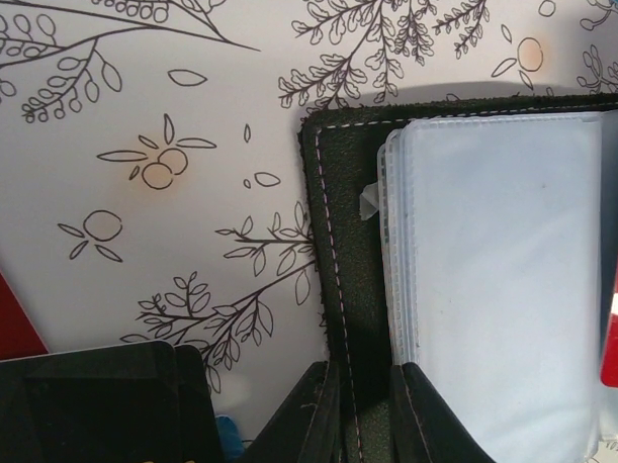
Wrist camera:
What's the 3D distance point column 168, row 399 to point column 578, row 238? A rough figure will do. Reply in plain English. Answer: They're about 100 millimeters apart.
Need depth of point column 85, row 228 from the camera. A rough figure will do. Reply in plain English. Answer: Maybe 81 millimeters.
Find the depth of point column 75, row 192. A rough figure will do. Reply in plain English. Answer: The camera is 80 millimeters from point column 75, row 192.
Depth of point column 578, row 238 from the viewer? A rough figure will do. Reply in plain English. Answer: 104 millimeters.
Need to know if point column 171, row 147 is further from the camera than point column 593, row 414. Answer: No.
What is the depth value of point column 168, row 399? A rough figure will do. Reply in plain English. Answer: Looks like 85 millimeters.
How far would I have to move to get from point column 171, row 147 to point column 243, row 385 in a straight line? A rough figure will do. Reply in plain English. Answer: Straight line: 50 millimeters.
